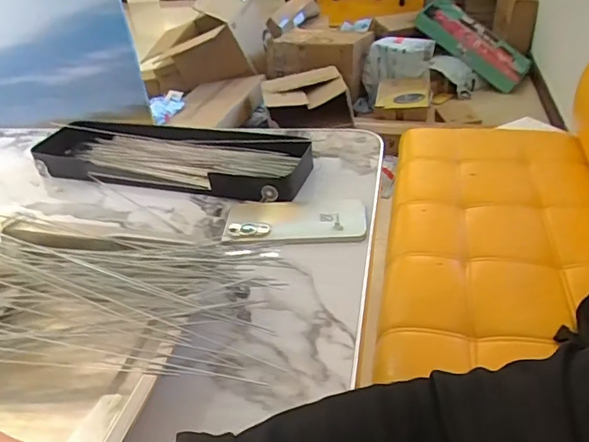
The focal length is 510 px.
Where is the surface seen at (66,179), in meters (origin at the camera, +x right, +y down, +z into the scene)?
(-0.322, -0.059, 0.727)

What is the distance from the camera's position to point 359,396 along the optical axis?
34.4cm

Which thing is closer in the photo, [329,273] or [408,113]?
[329,273]

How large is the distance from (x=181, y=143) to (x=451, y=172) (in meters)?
0.754

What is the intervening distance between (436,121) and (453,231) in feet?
4.035

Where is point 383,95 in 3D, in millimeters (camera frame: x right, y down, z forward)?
(385, -546, 2233)

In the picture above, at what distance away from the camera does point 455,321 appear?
35.66 inches

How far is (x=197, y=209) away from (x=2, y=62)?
30.31 inches

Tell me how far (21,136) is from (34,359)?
1.766 feet

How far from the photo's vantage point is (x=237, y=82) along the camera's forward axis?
2.280 m

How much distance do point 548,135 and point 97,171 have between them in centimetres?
111.7

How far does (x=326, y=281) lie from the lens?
1.854 ft

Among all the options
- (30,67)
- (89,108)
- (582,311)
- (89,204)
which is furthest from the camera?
(89,108)

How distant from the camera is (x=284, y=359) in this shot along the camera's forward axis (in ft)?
1.413

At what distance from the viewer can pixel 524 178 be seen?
1270mm

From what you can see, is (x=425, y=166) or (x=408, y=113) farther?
(x=408, y=113)

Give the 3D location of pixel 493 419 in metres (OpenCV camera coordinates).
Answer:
(0.128, 0.127, 0.329)

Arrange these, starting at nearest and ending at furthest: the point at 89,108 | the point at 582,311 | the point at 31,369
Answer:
the point at 31,369
the point at 582,311
the point at 89,108

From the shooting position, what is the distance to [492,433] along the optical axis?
1.080 ft

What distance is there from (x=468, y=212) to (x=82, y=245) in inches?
35.24

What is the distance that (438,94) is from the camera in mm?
2500

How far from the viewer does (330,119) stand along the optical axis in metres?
2.019

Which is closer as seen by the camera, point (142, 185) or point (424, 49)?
point (142, 185)
